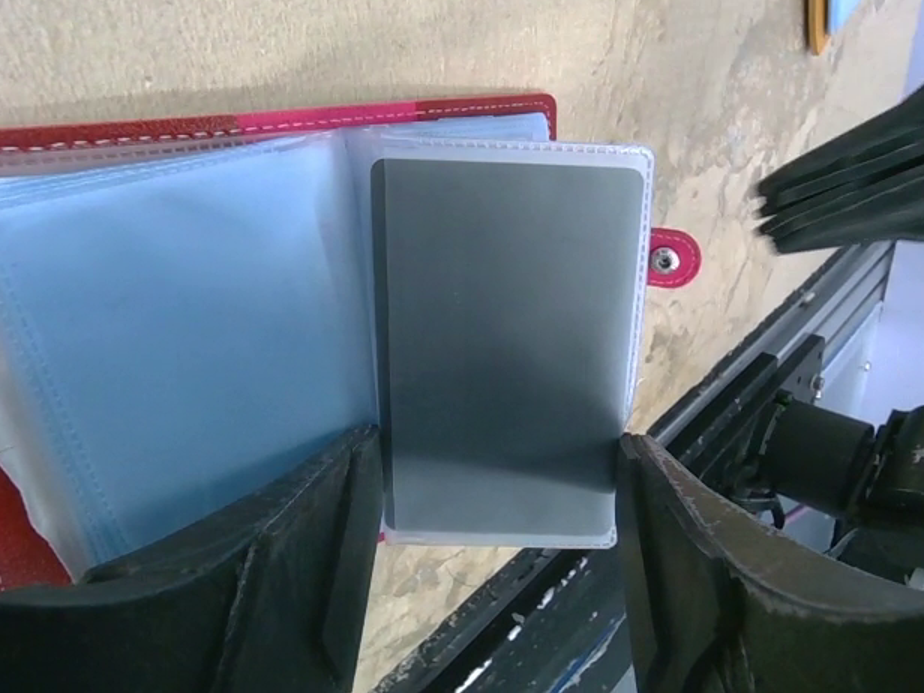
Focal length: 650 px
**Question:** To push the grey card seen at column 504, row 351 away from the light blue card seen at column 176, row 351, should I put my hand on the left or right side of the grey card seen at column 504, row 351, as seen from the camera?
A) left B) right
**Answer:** A

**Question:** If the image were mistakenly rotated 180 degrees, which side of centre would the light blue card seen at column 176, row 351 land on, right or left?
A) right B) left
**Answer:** A

